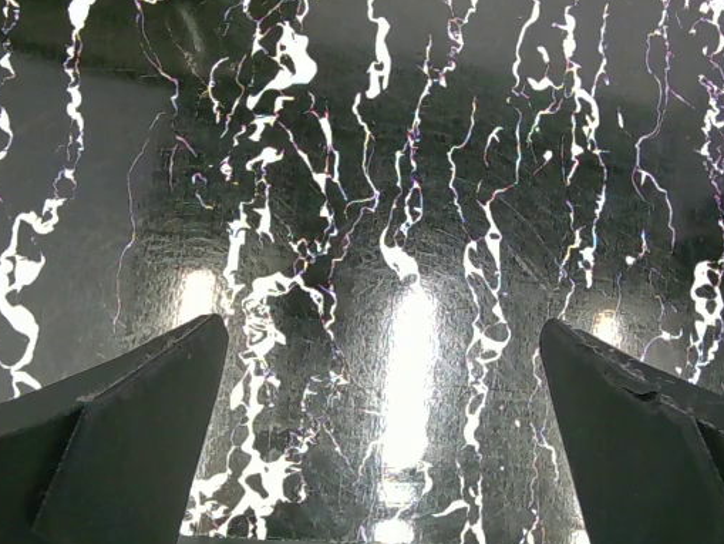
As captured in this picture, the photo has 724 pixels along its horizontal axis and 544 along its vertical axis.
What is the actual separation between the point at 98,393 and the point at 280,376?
0.25 meters

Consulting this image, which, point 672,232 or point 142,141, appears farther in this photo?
point 672,232

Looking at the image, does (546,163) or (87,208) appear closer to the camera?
(87,208)

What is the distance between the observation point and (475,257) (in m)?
0.35

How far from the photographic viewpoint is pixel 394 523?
1.129ft

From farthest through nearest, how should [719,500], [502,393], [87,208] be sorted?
[502,393], [87,208], [719,500]

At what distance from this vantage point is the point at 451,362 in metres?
0.35

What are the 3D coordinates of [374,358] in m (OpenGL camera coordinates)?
(0.008, -0.053, -0.344)

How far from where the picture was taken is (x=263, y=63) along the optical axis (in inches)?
13.32

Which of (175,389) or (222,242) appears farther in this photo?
(222,242)

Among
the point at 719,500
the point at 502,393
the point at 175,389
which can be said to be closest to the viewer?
the point at 719,500

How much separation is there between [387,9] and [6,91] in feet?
0.75

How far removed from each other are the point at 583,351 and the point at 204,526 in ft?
0.94

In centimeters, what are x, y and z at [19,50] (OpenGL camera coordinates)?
(-19.6, 12.7, -32.3)

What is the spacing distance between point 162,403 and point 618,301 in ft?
1.08

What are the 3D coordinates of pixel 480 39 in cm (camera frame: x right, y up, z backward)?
(7.7, 15.2, -35.4)

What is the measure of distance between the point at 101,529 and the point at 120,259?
26.3cm

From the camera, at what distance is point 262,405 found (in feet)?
1.10

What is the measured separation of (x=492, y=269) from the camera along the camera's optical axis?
353mm

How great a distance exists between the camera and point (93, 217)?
1.071ft

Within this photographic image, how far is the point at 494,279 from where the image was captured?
0.35 m

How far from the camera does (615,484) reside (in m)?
0.10

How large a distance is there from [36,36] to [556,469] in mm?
413
